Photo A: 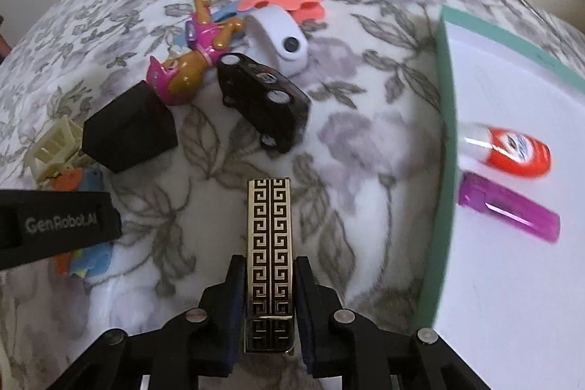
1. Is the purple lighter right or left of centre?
right
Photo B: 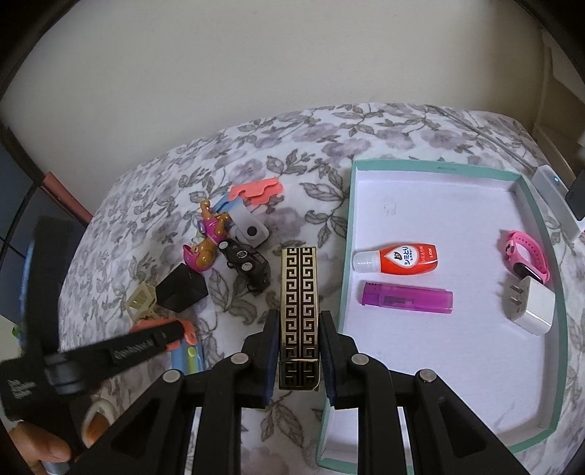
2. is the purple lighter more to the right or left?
right
